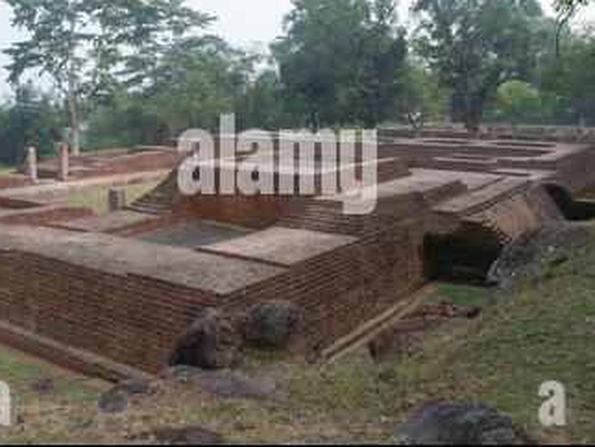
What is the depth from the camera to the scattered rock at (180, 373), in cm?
432.4
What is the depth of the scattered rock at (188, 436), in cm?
289.7
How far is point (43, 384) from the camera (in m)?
5.53
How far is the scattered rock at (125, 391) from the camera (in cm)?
379.5
